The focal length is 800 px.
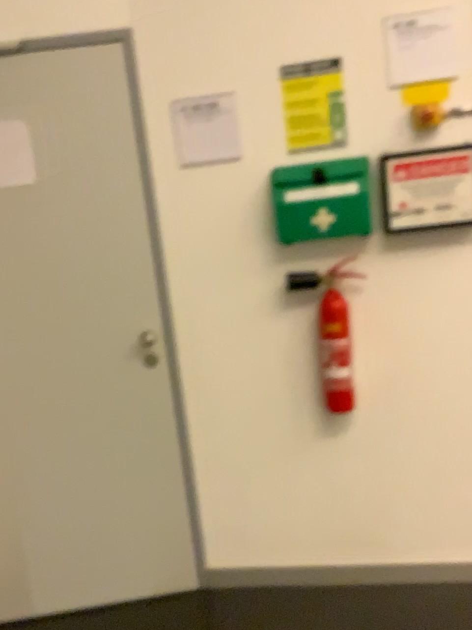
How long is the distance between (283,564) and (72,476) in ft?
2.81

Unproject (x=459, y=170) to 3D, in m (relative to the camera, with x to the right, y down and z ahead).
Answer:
(0.71, -0.46, 2.59)

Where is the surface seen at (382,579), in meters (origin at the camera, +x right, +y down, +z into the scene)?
(0.54, 0.98, 2.95)

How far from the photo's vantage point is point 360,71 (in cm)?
261

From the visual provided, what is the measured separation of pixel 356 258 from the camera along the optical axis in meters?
2.73

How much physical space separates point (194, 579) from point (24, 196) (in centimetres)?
155

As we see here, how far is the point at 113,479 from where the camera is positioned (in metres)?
2.92

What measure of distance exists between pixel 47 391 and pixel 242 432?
715mm

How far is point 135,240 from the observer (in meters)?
2.78

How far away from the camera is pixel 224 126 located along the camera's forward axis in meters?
2.69

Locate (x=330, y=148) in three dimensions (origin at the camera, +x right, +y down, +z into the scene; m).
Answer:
(0.31, -0.55, 2.67)

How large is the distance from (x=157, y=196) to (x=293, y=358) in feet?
2.42

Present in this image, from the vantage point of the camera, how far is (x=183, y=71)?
2667 mm

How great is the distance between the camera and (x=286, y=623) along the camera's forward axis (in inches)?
109

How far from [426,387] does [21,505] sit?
59.6 inches

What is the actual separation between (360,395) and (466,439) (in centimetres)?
40

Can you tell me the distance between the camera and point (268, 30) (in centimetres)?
261

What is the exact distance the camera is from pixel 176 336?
2.85 metres
